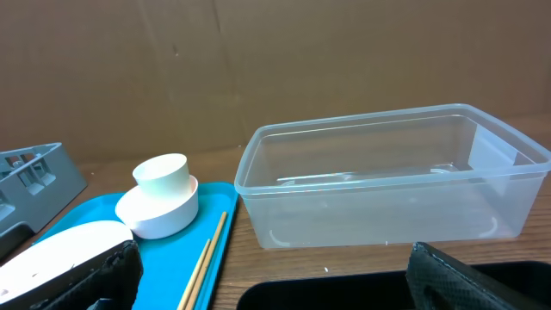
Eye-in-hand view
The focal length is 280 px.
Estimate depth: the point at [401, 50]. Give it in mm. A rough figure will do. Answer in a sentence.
That's 519 mm.
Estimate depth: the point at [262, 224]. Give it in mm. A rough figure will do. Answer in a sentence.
That's 322 mm.
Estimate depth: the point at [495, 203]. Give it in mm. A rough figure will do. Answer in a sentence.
That's 273 mm.
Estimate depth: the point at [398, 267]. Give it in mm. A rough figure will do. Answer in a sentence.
That's 289 mm.
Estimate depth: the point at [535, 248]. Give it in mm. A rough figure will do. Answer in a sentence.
That's 281 mm.
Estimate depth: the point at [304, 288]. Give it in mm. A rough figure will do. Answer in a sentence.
That's 239 mm.
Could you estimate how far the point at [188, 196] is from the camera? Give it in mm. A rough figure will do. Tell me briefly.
Roughly 403 mm.
